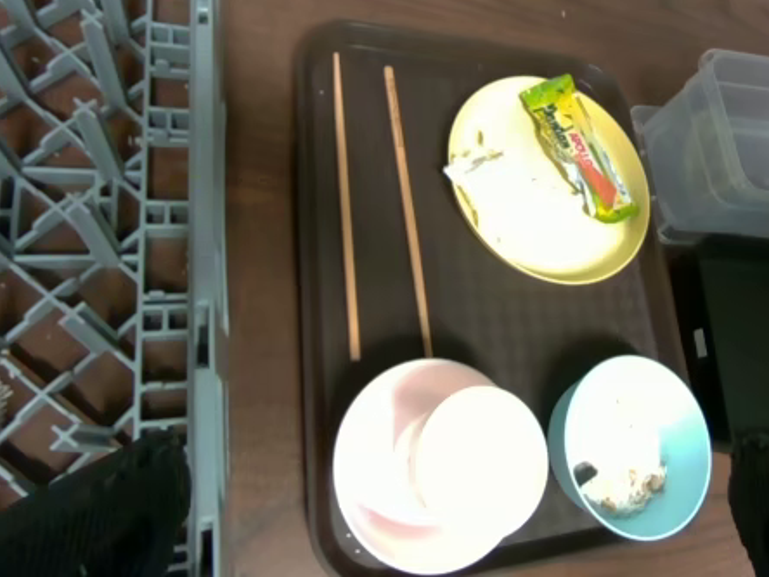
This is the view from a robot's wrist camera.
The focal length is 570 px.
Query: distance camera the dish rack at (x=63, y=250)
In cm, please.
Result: 32.8 centimetres.
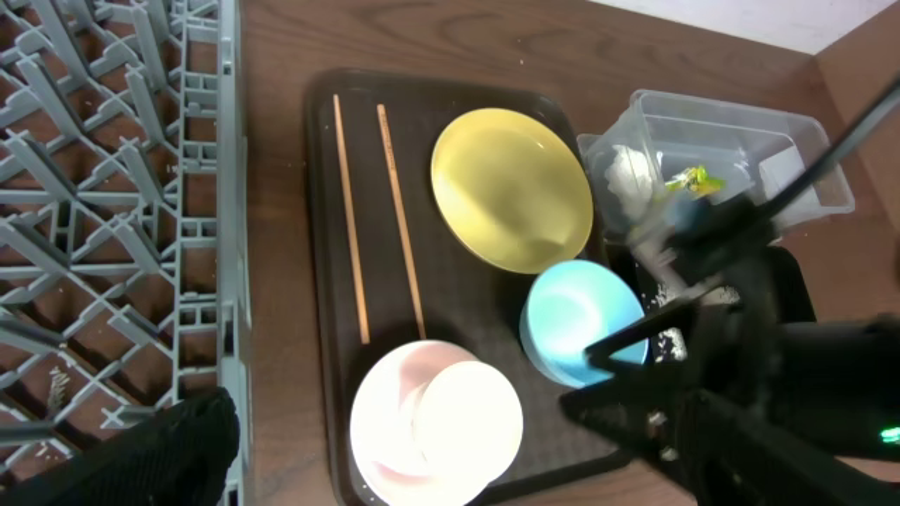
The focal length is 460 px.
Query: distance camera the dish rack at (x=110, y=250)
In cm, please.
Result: 32.3 centimetres.
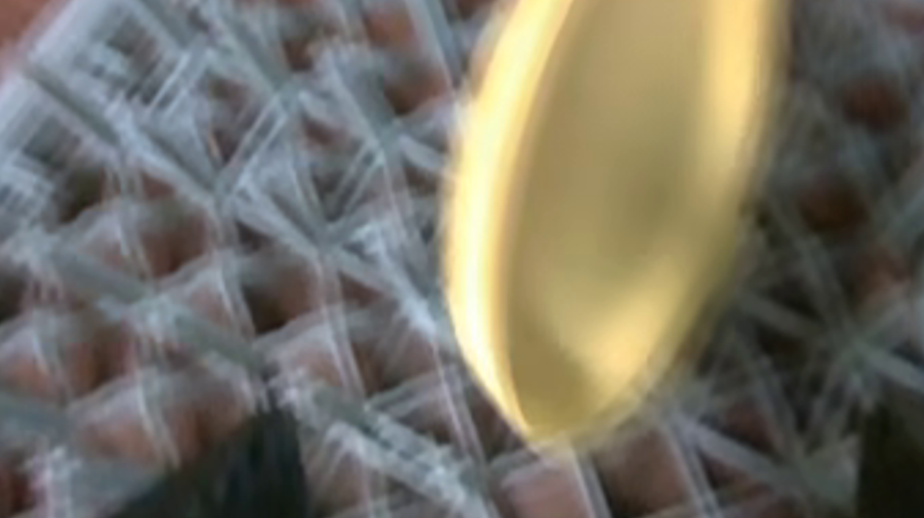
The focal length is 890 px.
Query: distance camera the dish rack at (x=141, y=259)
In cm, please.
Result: 37.2 centimetres.
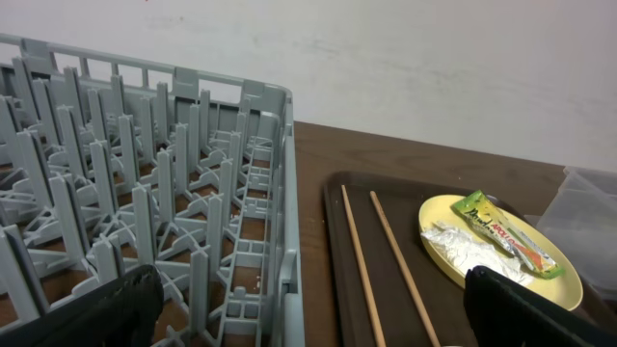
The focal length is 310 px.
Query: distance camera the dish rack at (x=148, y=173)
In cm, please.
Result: 37.2 centimetres.
